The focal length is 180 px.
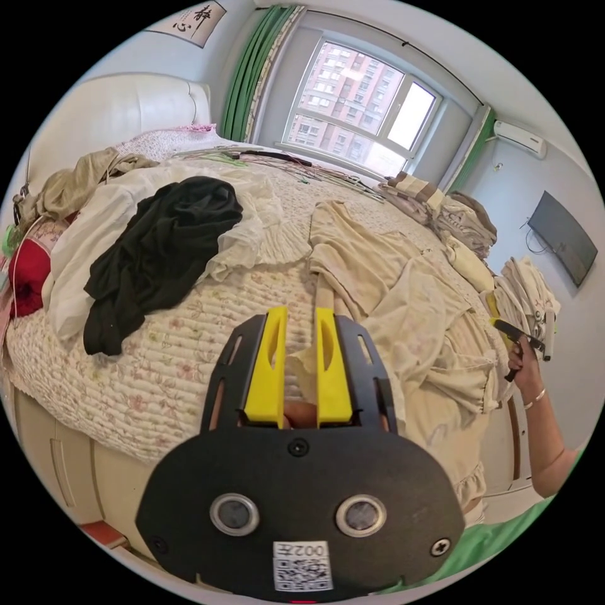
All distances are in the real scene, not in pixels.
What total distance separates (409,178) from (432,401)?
1.134 metres

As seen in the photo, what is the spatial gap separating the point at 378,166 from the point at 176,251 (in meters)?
2.828

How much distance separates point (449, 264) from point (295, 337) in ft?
2.290

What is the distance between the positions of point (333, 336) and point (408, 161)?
3.013m

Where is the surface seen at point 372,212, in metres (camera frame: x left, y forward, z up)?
(-0.259, 0.598, 0.369)

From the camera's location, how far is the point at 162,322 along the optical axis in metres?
0.139

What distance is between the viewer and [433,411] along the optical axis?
181 millimetres

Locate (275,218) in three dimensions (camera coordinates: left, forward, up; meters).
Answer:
(0.045, 0.252, 0.140)

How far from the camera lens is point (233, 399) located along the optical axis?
0.209 ft

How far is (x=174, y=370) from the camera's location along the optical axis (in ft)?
0.409

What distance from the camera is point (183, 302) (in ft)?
0.512

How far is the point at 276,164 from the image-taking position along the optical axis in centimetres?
69.5

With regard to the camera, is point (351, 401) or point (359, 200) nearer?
point (351, 401)

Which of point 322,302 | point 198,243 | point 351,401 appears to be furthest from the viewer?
point 322,302

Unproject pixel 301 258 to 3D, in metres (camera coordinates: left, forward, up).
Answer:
(0.005, 0.259, 0.076)

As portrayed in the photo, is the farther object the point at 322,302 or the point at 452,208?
the point at 452,208

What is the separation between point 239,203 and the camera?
0.249 meters

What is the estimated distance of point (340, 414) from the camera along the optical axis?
0.061 meters

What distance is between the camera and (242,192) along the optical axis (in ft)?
0.861

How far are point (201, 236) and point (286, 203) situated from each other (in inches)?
13.53

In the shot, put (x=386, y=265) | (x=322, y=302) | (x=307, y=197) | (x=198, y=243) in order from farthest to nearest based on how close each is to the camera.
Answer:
(x=307, y=197) → (x=386, y=265) → (x=322, y=302) → (x=198, y=243)

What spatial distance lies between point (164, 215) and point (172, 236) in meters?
0.039

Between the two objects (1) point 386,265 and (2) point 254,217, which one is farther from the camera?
(1) point 386,265
